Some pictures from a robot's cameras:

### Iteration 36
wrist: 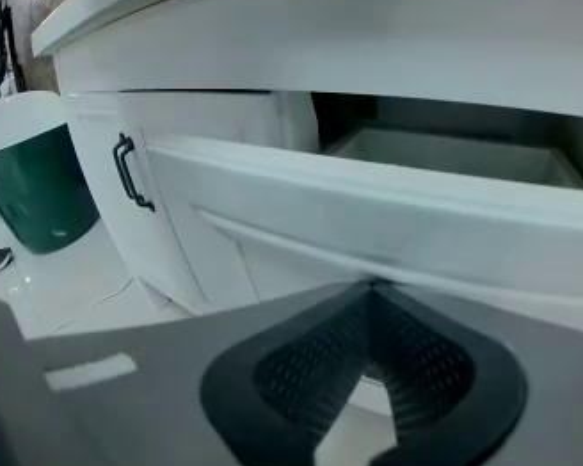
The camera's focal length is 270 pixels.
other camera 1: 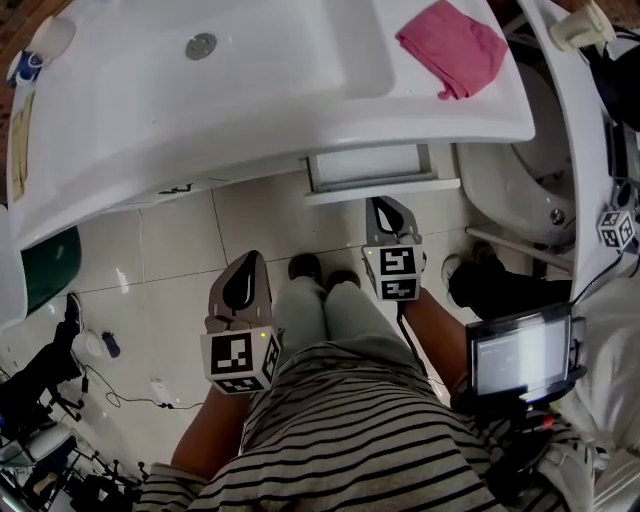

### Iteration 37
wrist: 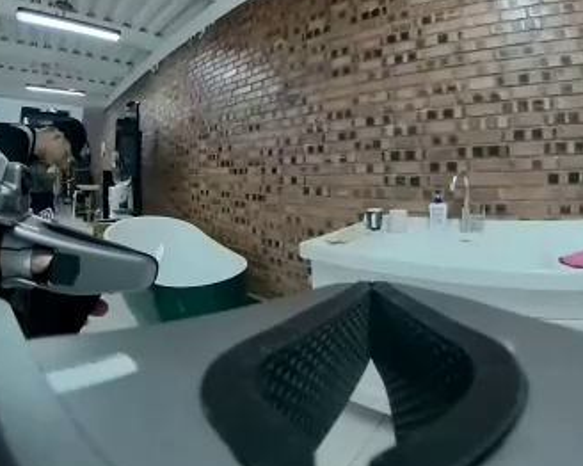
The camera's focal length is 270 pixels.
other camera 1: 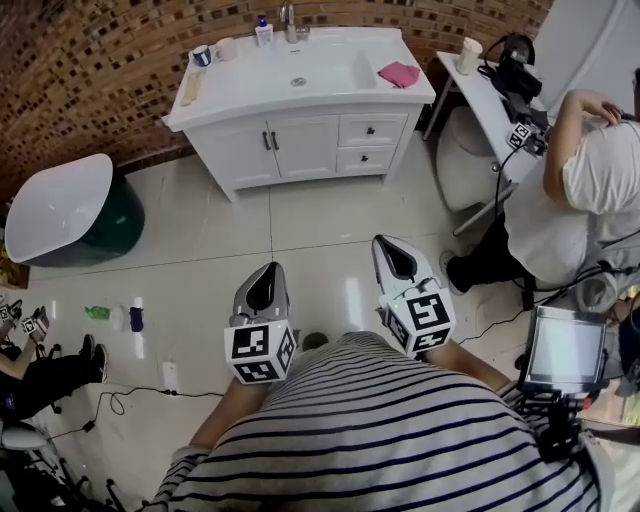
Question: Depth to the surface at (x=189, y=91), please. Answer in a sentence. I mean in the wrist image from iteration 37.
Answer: That's 242.9 centimetres.

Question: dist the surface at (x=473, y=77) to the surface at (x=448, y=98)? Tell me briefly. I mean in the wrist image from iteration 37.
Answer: Looks like 14.8 centimetres.

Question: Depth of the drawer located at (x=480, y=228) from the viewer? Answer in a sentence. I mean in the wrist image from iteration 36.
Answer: The depth is 7.6 centimetres.

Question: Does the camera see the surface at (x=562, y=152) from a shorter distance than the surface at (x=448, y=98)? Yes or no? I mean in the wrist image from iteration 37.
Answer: yes

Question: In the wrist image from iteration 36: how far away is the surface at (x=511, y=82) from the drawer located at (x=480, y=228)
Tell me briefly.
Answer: About 9.9 centimetres.

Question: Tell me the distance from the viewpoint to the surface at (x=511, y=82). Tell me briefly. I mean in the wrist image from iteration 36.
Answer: Depth: 9.7 centimetres.

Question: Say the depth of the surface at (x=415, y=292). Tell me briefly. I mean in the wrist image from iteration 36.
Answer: 10.1 centimetres, roughly.

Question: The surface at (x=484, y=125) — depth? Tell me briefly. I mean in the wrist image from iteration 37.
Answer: Close to 84.8 centimetres.

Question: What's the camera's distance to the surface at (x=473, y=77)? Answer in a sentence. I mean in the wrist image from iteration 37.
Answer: The camera is 81.7 centimetres from the surface at (x=473, y=77).

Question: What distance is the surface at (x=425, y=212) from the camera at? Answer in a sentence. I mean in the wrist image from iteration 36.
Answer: It's 8.5 centimetres away.

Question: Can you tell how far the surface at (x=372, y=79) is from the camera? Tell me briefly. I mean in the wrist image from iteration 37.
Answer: Close to 114.7 centimetres.

